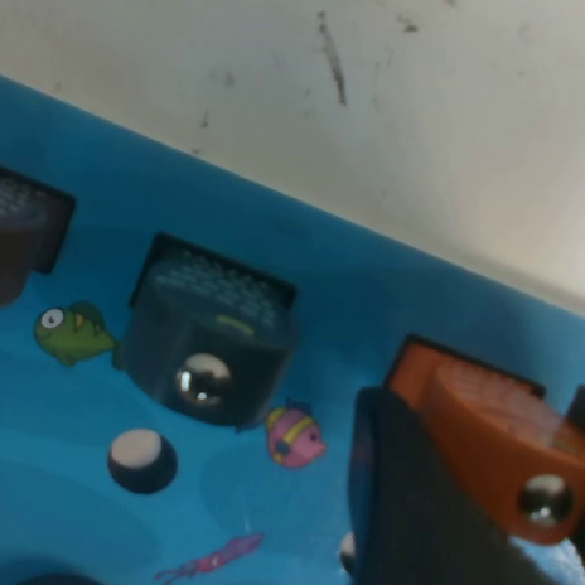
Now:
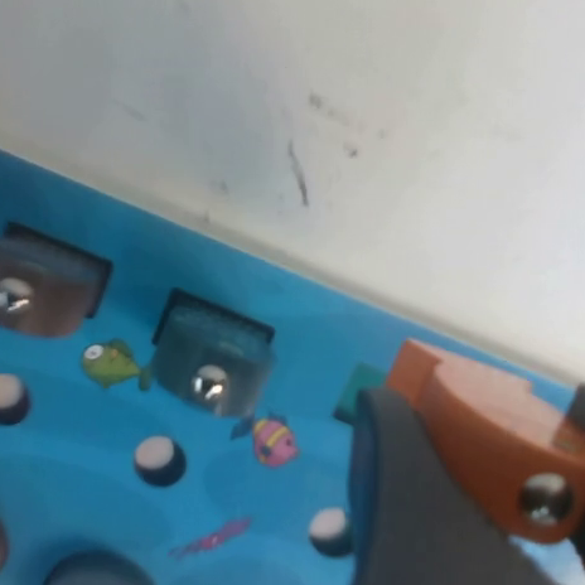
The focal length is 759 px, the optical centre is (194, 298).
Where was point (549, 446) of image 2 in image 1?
moved
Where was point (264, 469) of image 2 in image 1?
[280, 472]
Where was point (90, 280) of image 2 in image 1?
[37, 224]
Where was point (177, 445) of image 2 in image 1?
[165, 440]
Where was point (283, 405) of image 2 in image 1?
[306, 390]
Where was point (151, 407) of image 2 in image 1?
[130, 392]
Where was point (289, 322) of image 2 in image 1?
[317, 278]
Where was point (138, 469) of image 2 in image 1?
[113, 470]
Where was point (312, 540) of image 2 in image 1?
[343, 561]
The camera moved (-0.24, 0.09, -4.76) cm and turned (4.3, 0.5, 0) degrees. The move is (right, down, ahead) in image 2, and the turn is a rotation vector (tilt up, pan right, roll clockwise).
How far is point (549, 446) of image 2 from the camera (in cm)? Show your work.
In image 1: it moved, so can't triangulate
Estimated depth ≈ 9.8 cm
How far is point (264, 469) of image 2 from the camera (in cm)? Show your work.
In image 1: (280, 472)
Lens distortion: small
With the camera's turn undone = (280, 472) rotated by (-4.3, -0.5, 0) degrees = (275, 533)
Disparity in y = 533 − 469 = 64 px
Pixels from centre = 533 − 298 = 235 px
Depth = (focal length × move down − pixels from centre × move ahead) ÷ disparity = (759 × 0.09 − 235 × (-4.76)) ÷ 64 = (68.31 − (-1118.6)) ÷ 64 = 1186.91 ÷ 64 = 18.5 cm
